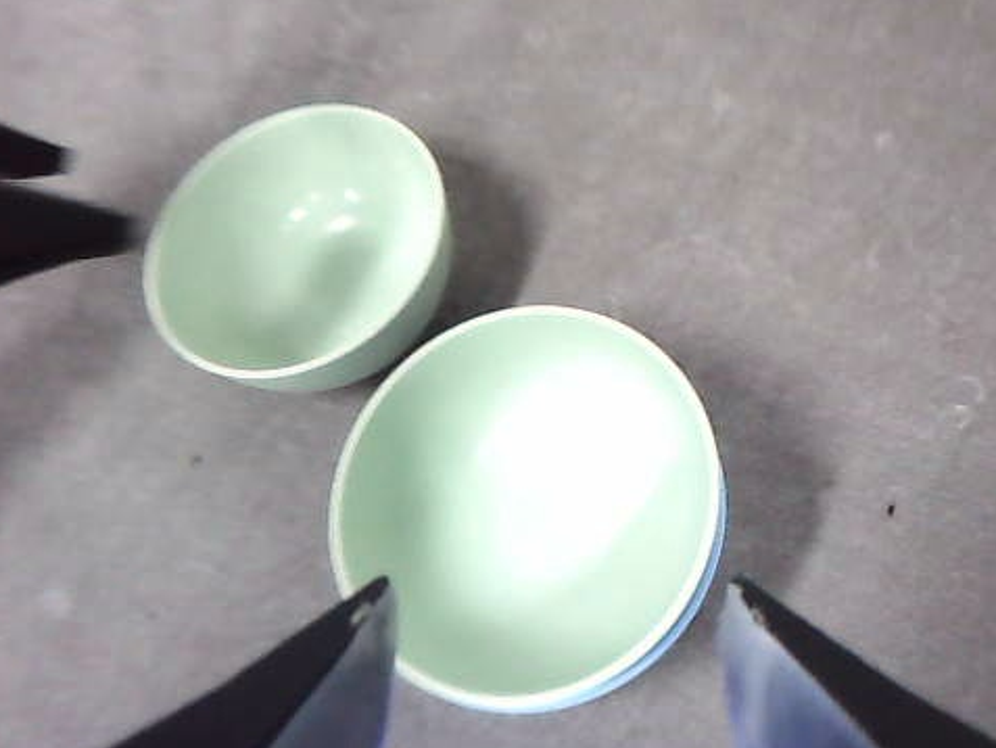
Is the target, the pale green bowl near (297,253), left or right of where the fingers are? left
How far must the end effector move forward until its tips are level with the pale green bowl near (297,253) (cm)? 34.6 centimetres
